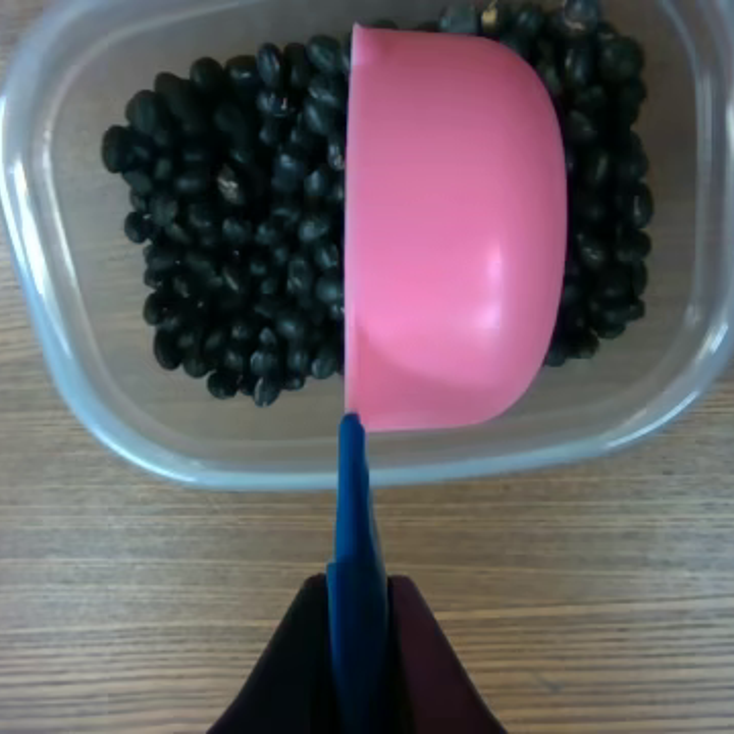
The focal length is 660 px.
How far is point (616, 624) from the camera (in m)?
0.256
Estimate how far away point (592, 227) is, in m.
0.168
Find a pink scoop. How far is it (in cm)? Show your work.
Position in the image: (457, 192)
Edge pixels: (345, 229), (565, 229)
Size in the image = 565 − 345 = 220 px
Physical size ≈ 4.0 cm
Distance from the camera = focal length × physical size ÷ size in the image = 660 × 4.0 ÷ 220 = 12.0 cm
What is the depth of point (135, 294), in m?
0.226
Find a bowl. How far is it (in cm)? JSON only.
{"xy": [98, 43], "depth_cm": 13.8}
